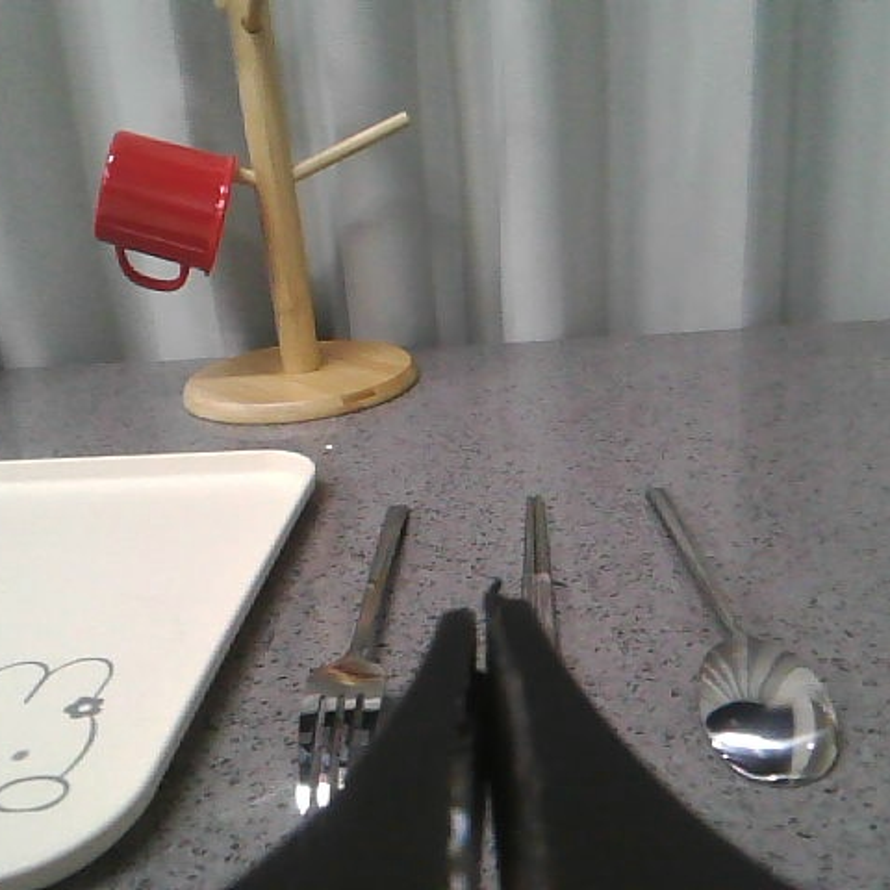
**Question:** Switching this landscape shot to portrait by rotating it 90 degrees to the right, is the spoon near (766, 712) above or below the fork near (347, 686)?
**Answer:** below

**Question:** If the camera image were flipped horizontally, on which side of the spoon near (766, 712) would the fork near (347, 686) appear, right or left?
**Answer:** right

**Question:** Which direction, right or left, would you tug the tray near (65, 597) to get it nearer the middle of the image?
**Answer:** right

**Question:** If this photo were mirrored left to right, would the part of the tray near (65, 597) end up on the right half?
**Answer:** yes

